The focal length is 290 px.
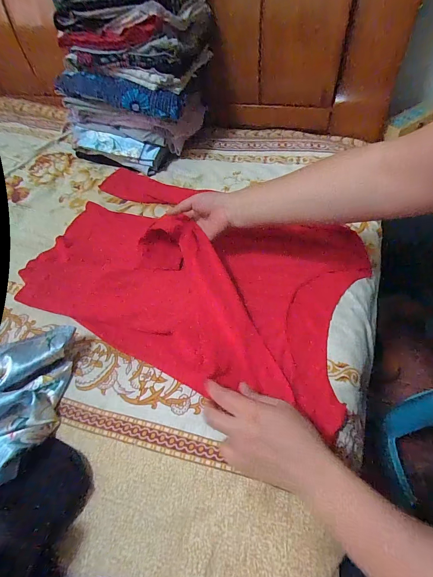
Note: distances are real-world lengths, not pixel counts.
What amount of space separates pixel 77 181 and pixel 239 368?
1.973ft

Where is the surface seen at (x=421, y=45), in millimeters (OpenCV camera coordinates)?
(422, -499, 605)

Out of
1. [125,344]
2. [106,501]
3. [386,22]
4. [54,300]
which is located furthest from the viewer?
[386,22]

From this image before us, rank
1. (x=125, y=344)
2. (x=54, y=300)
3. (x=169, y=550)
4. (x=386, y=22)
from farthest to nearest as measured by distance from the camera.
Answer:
(x=386, y=22), (x=54, y=300), (x=125, y=344), (x=169, y=550)

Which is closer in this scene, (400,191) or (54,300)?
(400,191)

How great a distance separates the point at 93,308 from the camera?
0.49 metres

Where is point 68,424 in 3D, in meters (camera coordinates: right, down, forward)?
(-0.190, 0.175, 0.379)

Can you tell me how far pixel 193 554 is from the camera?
0.957 ft

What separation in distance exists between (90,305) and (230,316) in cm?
23.6

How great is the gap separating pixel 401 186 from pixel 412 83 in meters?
0.57

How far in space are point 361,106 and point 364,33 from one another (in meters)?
0.14

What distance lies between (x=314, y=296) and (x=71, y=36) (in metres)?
0.67

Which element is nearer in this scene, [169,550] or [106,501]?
[169,550]

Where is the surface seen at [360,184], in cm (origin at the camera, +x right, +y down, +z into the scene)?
(16.2, -11.7, 33.3)

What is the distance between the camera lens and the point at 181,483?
32.4 cm

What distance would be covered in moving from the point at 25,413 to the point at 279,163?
0.65 meters

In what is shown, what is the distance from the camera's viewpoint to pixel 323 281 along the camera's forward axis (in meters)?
0.47

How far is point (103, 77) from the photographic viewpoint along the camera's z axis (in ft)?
1.94

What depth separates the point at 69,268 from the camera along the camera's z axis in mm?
545

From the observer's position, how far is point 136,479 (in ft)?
1.09

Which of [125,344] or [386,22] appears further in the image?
[386,22]

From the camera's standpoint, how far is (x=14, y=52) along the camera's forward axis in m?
0.85

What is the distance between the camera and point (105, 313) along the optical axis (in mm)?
477
